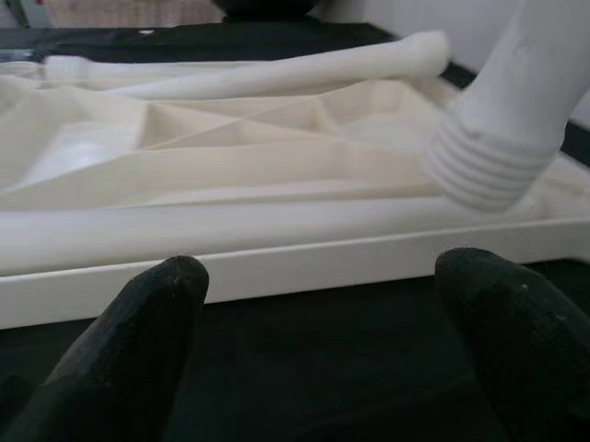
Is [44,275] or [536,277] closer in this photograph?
[536,277]

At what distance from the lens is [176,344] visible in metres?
0.078

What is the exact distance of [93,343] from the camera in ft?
0.202

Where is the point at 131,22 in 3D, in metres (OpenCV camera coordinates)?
(-0.393, -0.462, 0.869)

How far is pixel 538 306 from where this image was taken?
67mm

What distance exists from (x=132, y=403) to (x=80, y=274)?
0.415 feet

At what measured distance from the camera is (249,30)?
84.2cm

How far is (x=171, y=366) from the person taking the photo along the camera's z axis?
75 millimetres

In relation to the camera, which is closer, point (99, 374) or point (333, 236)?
point (99, 374)

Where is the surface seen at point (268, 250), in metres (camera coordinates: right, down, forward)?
(-0.015, 0.014, 0.182)

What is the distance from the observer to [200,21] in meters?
0.881

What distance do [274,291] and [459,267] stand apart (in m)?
0.123

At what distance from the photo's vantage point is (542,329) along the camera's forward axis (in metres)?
0.065

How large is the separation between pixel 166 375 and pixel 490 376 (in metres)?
0.064

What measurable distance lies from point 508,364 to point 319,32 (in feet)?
2.910

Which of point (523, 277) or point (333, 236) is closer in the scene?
point (523, 277)

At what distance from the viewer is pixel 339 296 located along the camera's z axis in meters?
0.211

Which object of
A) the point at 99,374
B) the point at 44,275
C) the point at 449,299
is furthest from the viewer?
the point at 44,275

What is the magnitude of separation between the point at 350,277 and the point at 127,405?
15.3cm

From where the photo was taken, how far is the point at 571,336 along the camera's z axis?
0.061 metres

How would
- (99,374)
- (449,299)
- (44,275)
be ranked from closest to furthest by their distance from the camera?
(99,374)
(449,299)
(44,275)

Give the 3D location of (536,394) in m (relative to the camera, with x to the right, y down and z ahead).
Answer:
(0.040, 0.029, 0.064)
